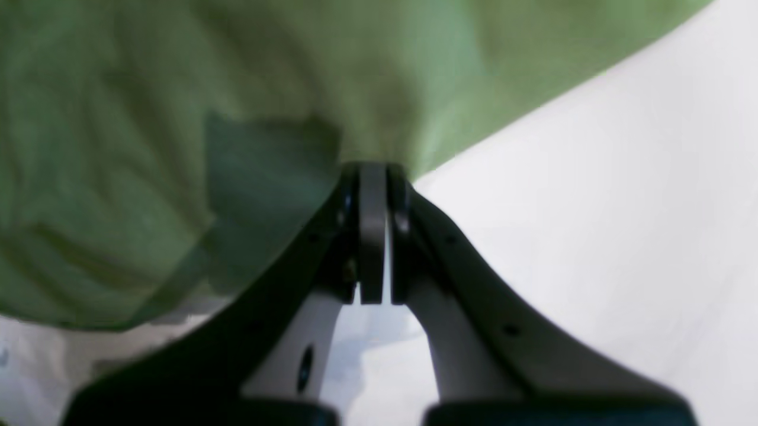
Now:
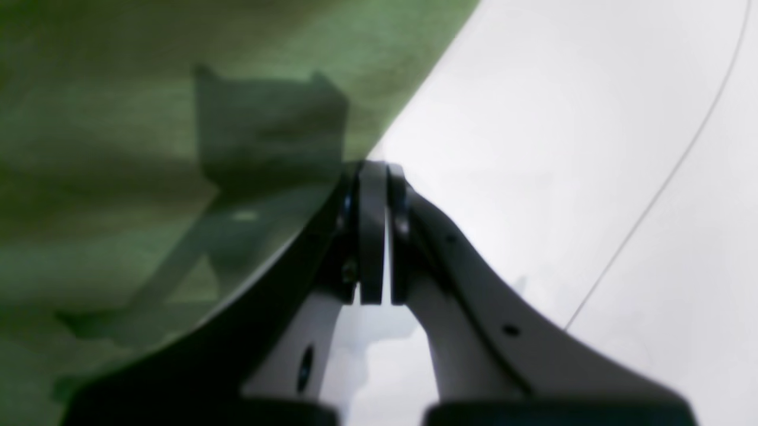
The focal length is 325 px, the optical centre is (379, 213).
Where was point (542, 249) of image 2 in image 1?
[612, 336]
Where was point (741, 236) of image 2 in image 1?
out of view
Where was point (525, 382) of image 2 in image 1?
on the gripper
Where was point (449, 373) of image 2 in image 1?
on the gripper
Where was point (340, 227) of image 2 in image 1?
on the gripper
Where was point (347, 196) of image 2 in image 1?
on the gripper
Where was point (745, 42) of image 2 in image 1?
out of view
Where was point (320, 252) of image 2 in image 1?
on the gripper
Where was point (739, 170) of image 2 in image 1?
out of view
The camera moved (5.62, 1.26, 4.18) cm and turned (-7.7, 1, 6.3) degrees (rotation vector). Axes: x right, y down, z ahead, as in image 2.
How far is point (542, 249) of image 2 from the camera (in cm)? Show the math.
In image 1: (612, 336)
Lens distortion: small
Without the rotation = (612, 336) rotated by (7.7, -1, -6.3) degrees = (605, 263)
Parallax in x = 605 - 542 = 63 px
Pixels from centre = 605 - 379 = 226 px
Depth = (focal length * move right - pixels from centre * move ahead) / parallax = (325 * 5.62 - 226 * 4.18) / 63 = (1826.5 - 944.68) / 63 = 881.82 / 63 = 14.0 cm
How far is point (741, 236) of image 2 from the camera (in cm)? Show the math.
In image 1: out of view, so can't triangulate
Estimated depth ≈ 14.6 cm
